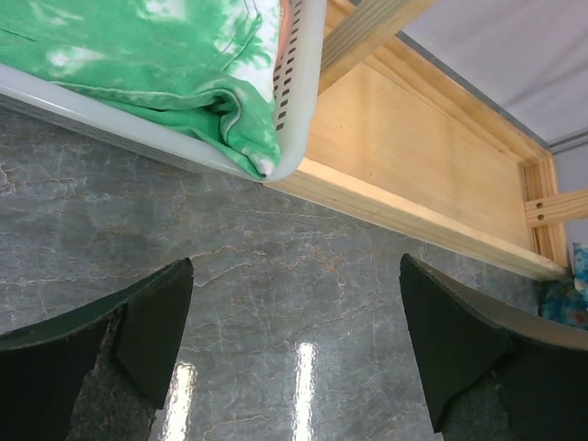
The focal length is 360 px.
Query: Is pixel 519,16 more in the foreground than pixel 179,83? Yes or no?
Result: no
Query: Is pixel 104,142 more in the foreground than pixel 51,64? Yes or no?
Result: no
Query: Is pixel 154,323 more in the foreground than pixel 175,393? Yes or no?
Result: yes
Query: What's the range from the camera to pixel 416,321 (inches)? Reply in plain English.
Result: It's 5.0 inches away.
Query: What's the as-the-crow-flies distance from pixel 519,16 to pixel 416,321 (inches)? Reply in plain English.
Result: Close to 24.3 inches.
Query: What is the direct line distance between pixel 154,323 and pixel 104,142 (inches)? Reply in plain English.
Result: 8.5 inches
